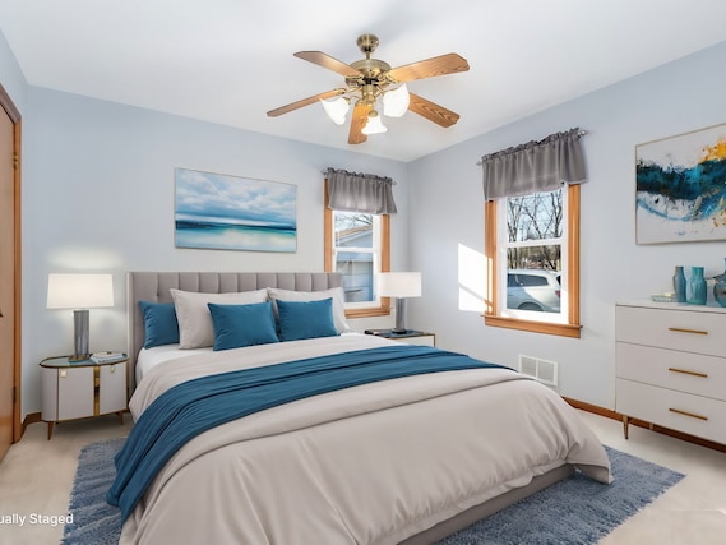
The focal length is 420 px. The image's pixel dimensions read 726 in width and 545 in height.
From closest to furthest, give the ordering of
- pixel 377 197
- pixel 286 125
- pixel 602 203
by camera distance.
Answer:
1. pixel 602 203
2. pixel 286 125
3. pixel 377 197

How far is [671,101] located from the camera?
2.93 metres

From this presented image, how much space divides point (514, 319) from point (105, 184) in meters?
3.85

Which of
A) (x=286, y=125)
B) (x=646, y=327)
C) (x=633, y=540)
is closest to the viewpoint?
(x=633, y=540)

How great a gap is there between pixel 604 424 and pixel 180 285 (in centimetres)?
363

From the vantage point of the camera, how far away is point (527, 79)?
3152 millimetres

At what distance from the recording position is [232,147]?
406 centimetres

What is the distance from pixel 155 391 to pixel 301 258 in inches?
95.1

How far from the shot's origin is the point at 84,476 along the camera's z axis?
2377mm

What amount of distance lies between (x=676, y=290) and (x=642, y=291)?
32 centimetres

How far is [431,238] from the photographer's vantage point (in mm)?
4961

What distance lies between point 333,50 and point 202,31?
81 centimetres

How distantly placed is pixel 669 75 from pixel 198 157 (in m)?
3.83

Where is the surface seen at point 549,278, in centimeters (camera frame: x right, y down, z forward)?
(172, 6, 384)

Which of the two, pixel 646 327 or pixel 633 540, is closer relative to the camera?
pixel 633 540

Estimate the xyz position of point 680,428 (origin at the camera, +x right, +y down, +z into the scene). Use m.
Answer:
(1.97, 0.96, 2.57)

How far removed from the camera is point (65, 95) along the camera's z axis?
3339 millimetres

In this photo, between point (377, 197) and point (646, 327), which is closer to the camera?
point (646, 327)

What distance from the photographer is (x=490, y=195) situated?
4.17 metres

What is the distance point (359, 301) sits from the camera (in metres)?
4.99

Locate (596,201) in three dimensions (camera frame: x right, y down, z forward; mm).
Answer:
(1900, -581, 3382)

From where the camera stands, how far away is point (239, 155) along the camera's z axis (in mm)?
4096

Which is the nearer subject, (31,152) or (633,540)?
(633,540)
